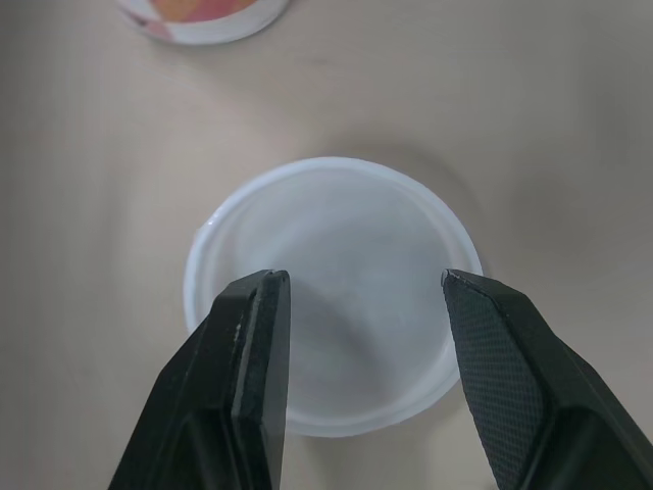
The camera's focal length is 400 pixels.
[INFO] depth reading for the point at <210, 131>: 0.107 metres
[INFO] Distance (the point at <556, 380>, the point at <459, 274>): 0.040 metres
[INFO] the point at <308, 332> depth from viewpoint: 0.114 metres
